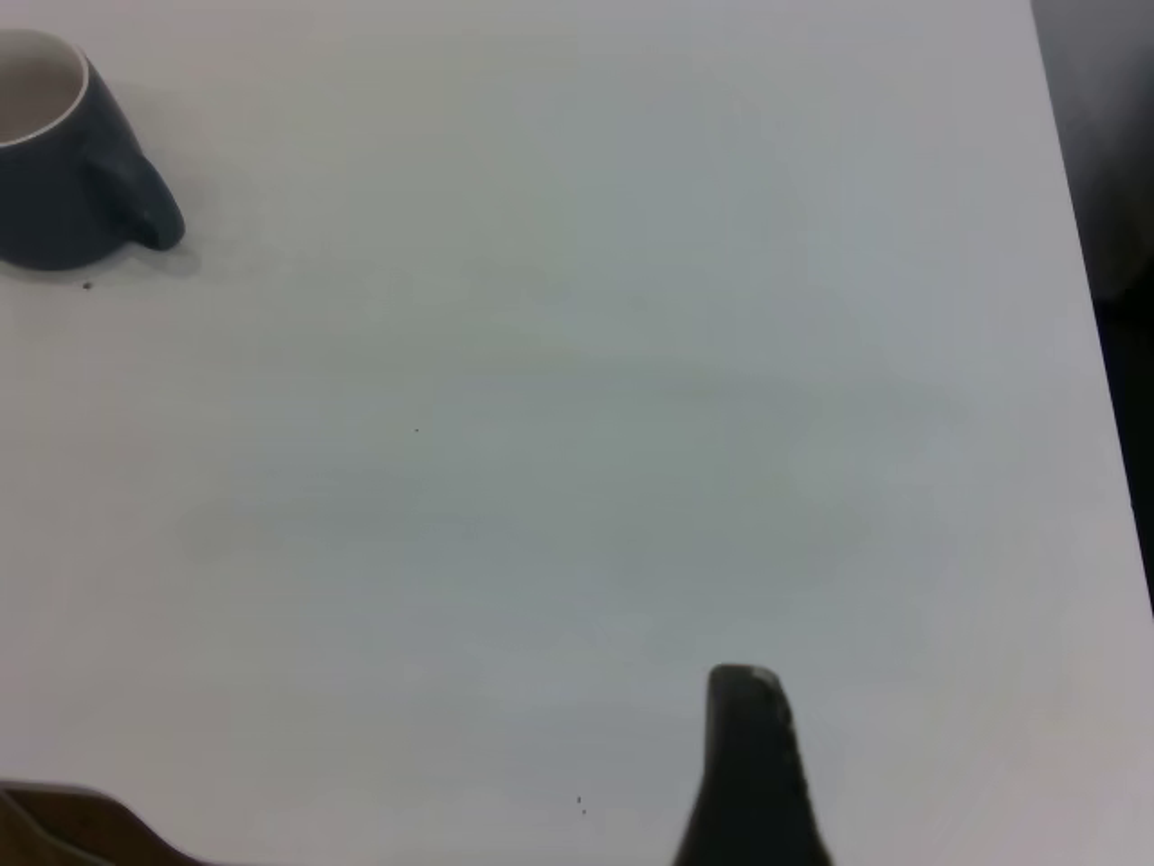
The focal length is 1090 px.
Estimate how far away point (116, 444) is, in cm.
50.9
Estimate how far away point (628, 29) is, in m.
0.646
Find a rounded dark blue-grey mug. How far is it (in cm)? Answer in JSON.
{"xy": [82, 193], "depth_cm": 51.8}
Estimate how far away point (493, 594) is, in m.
0.482
